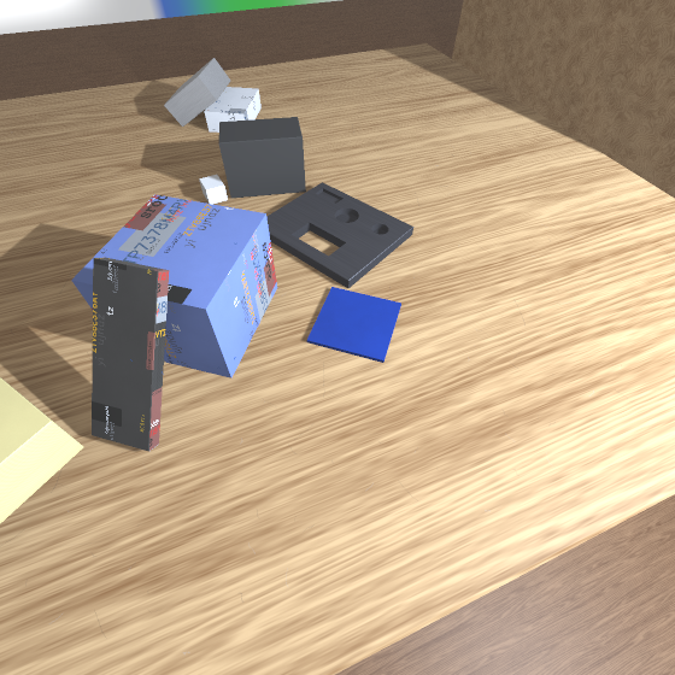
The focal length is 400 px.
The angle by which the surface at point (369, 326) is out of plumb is 90 degrees.
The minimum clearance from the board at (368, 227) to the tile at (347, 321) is 0.2 in.
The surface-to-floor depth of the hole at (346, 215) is 0.3 in.
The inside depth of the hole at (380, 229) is 0.3 in.
